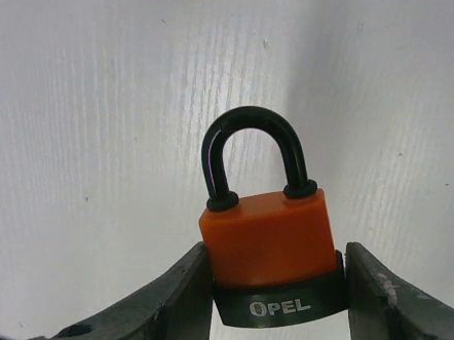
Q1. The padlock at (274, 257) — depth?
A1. 123 mm.

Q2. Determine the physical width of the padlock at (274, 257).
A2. 39 mm.

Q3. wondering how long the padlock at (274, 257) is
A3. 69 mm.

